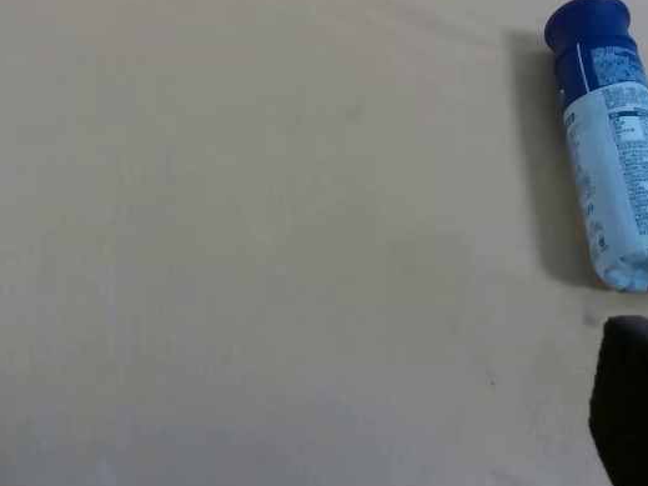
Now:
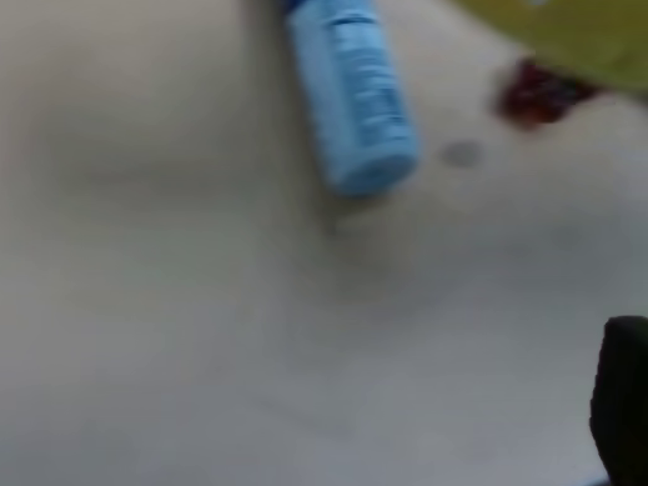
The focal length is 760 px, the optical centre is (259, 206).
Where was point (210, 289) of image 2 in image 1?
[454, 349]
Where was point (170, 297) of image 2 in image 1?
[412, 349]
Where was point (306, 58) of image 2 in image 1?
[584, 144]
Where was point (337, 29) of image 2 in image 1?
[622, 120]
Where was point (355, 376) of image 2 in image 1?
[603, 475]
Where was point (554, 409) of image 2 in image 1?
out of view
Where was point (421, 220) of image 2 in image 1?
out of view
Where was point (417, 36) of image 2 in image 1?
out of view
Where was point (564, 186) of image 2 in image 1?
out of view
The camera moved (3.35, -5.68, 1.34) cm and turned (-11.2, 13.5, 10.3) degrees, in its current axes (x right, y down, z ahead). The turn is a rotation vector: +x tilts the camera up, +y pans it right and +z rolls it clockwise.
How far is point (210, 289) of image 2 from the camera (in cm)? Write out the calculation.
Same point in image 1: (454, 349)
Lens distortion: small
With the camera's turn undone = (454, 349) rotated by (11.2, -13.5, -10.3) degrees = (278, 177)
Shift in y = 177 - 289 = -112 px
Pixels from centre = 177 - 206 = -29 px
Depth = (focal length * move down - pixels from centre * move ahead) / shift = (760 * (-5.68) - (-29) * 1.34) / (-112) = (-4316.8 - (-38.86)) / (-112) = -4277.94 / (-112) = 38.2 cm
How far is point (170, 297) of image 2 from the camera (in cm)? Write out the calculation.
Same point in image 1: (412, 349)
Lens distortion: small
With the camera's turn undone = (412, 349) rotated by (11.2, -13.5, -10.3) degrees = (239, 185)
Shift in y = 185 - 297 = -112 px
Pixels from centre = 185 - 206 = -21 px
Depth = (focal length * move down - pixels from centre * move ahead) / shift = (760 * (-5.68) - (-21) * 1.34) / (-112) = (-4316.8 - (-28.14)) / (-112) = -4288.66 / (-112) = 38.3 cm
